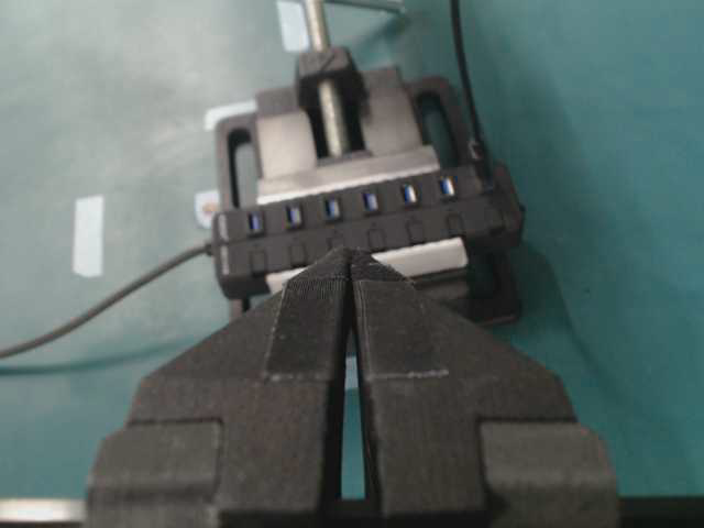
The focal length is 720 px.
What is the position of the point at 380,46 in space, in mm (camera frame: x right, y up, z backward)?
(23, 163, -514)

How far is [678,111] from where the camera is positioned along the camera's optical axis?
458 millimetres

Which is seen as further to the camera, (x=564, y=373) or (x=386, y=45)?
(x=386, y=45)

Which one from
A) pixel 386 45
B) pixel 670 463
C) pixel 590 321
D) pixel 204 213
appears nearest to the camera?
pixel 670 463

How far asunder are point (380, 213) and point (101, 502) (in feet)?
1.014

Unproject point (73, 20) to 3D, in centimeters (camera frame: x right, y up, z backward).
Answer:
(-21.8, 20.1, -56.5)

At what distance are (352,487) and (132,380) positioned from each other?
141 millimetres

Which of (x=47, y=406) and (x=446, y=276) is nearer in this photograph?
(x=446, y=276)

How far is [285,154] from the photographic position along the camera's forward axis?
43.7cm

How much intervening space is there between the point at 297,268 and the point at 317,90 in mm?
140

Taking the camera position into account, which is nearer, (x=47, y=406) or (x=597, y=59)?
(x=47, y=406)

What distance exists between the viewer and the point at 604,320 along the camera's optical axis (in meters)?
0.391

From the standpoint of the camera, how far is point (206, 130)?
1.614ft

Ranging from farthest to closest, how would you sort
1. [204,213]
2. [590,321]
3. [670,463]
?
[204,213] → [590,321] → [670,463]

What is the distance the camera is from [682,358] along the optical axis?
0.376 meters

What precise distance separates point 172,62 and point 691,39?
0.367m

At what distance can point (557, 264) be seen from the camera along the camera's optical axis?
41.2 centimetres

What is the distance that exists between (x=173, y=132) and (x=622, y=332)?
1.042ft

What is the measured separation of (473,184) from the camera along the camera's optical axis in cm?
37.9

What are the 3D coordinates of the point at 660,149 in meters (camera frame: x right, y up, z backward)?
(0.195, 0.077, -0.445)

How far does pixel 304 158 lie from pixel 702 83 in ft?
0.877

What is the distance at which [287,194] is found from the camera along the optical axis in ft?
1.281

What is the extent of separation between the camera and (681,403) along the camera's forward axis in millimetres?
364
